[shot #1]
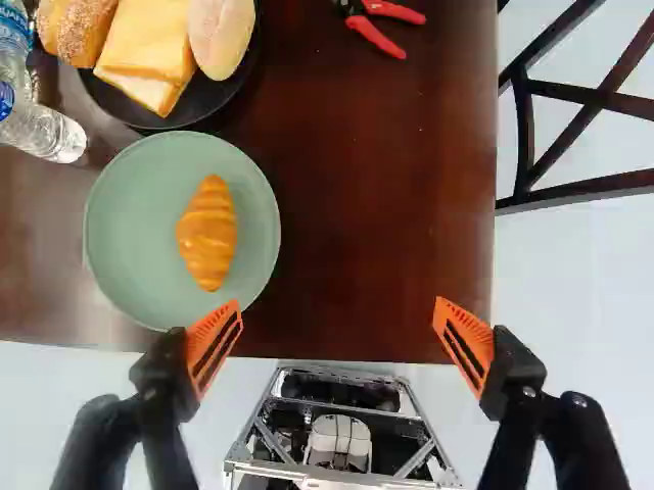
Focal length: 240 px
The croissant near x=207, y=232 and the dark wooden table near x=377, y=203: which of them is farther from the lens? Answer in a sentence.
As for the croissant near x=207, y=232 and the dark wooden table near x=377, y=203, the farther away is the dark wooden table.
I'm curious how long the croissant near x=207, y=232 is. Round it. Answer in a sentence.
Along its longest axis, the croissant near x=207, y=232 measures 5 inches.
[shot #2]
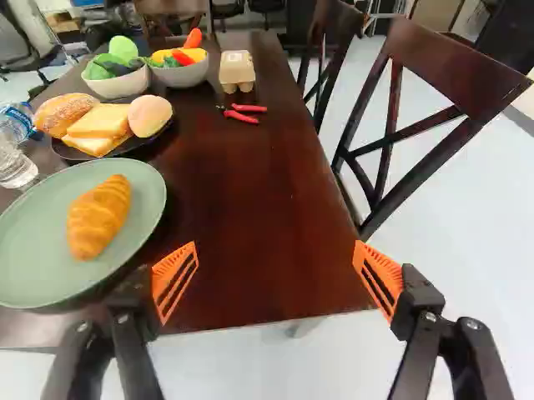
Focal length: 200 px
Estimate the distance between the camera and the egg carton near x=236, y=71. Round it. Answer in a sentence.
The egg carton near x=236, y=71 is at a depth of 19 inches.
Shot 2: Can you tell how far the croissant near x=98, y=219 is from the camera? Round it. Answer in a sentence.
The distance from the camera to the croissant near x=98, y=219 is 10 inches.
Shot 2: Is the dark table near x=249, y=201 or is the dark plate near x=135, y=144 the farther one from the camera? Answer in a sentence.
Between the dark table near x=249, y=201 and the dark plate near x=135, y=144, the object deeper in the scene is the dark plate.
